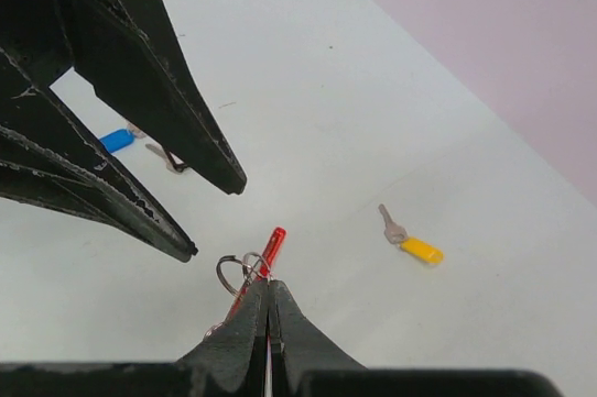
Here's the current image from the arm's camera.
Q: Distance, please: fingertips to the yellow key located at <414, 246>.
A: The distance from the fingertips to the yellow key located at <414, 246> is 35.0 cm.
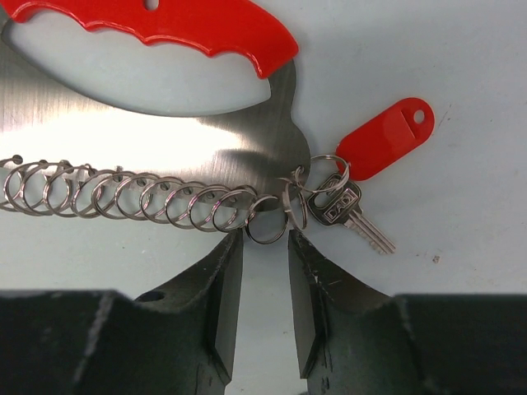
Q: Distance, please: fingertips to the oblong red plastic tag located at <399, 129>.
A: The distance from the fingertips to the oblong red plastic tag located at <399, 129> is 7.7 cm.
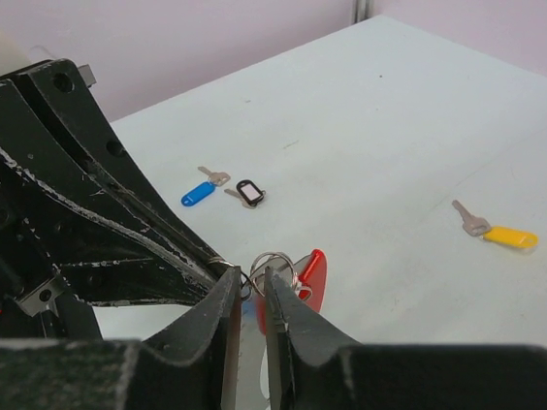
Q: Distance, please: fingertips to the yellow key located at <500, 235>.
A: The distance from the fingertips to the yellow key located at <500, 235> is 33.3 cm.
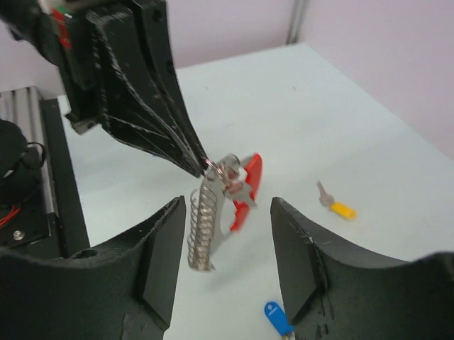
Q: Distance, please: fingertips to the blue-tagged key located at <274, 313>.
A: The distance from the fingertips to the blue-tagged key located at <274, 313> is 28.2 cm.
